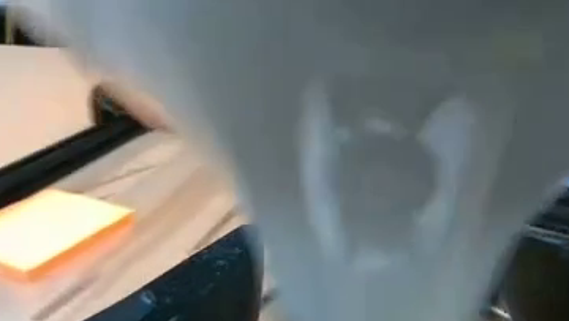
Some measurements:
Which has the lower depth value, pixel (166, 285) or pixel (62, 231)? Answer in a sentence. Pixel (166, 285) is nearer the lens.
Compute the depth of pixel (78, 204) in camera coordinates. [cm] Tell me briefly. Approximately 34.7 cm.
Distance of pixel (87, 263) from the lens? [cm] Tell me briefly. Around 29.2 cm.
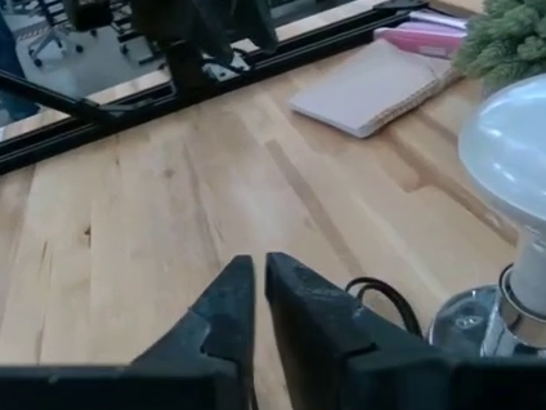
Which has the lower depth value, pixel (345, 351) or pixel (531, 205)? Answer in a sentence. Pixel (345, 351) is nearer the lens.
Compute the depth of pixel (362, 196) in camera coordinates. [cm] Tell me briefly. Approximately 41.0 cm.
Distance of pixel (159, 320) from the lens? [cm] Tell me briefly. Around 33.9 cm.
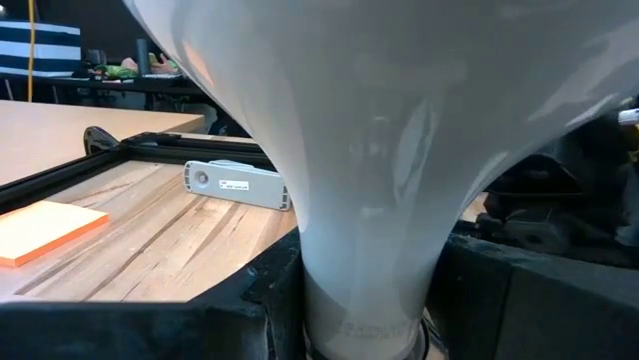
Which has the lower depth value, pixel (522, 241) or pixel (140, 223)? Answer in a sentence. Pixel (522, 241) is nearer the lens.
Compute the depth of pixel (361, 329) in camera coordinates. [cm] Tell me briefly. Approximately 7.8 cm.
Distance of pixel (509, 216) from the lens? [cm] Tell me briefly. Around 17.0 cm.
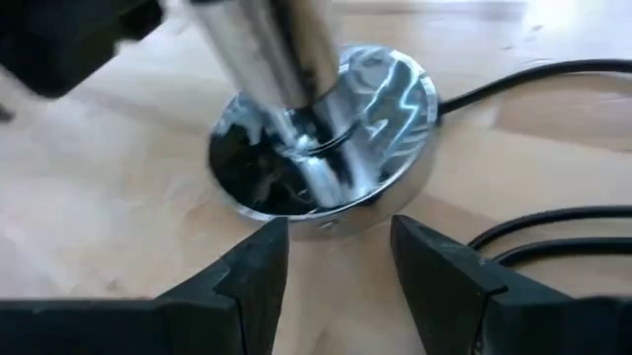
Which has the lower depth value, pixel (414, 134) or pixel (118, 234)? Answer in a sentence. Pixel (414, 134) is nearer the lens.
Compute the depth of pixel (423, 88) in camera coordinates. [cm] Tell me briefly. Approximately 12.5 cm.
Distance of pixel (387, 140) from the lens? [cm] Tell me briefly. Around 12.0 cm.
